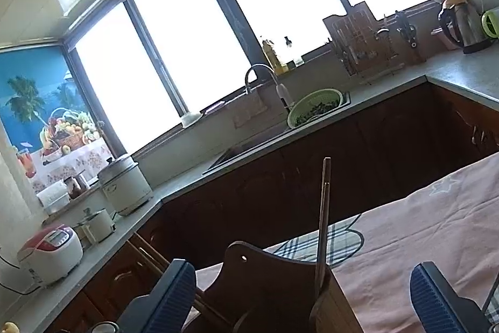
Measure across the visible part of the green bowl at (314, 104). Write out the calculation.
Physical size ~ 30.0 cm
Opposite edges: (286, 118), (342, 92)
Apparent size = sqrt((342 - 286)**2 + (118 - 92)**2) = 62 px
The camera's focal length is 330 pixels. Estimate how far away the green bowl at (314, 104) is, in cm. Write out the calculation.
Depth = focal length * physical size / apparent size = 330 * 30.0 / 62 = 159.7 cm
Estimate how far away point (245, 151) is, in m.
1.62
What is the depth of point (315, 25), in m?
1.87
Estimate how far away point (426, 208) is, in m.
0.50
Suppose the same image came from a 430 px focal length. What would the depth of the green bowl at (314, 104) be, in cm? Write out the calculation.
Depth = focal length * physical size / apparent size = 430 * 30.0 / 62 = 208.1 cm
